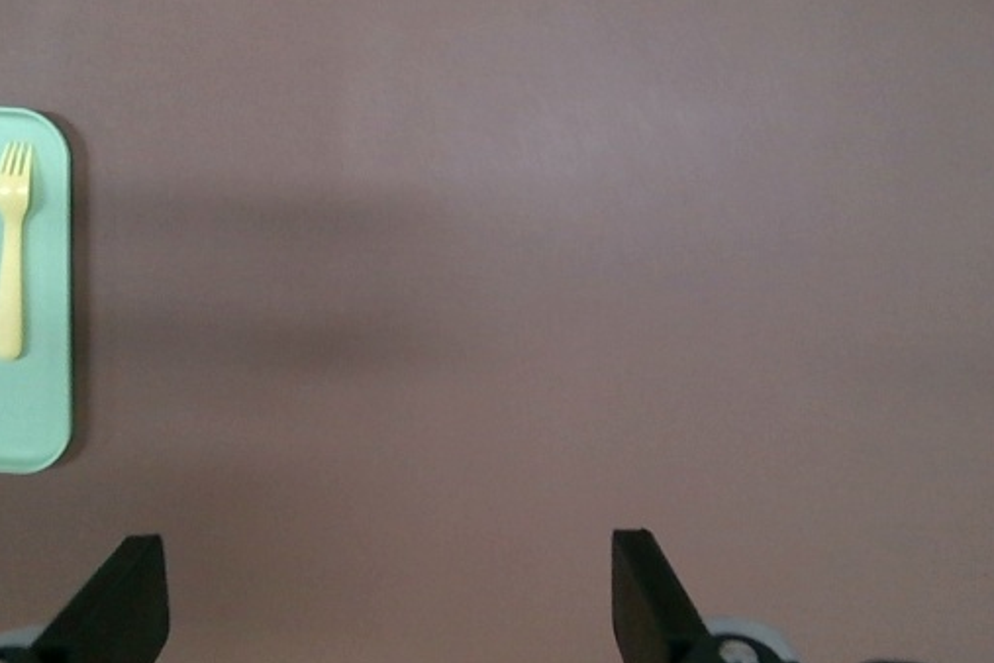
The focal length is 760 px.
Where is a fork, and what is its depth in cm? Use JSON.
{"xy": [10, 189], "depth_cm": 53.3}
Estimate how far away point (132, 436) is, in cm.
56.3
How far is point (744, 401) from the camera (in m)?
0.550
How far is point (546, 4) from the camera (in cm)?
51.6
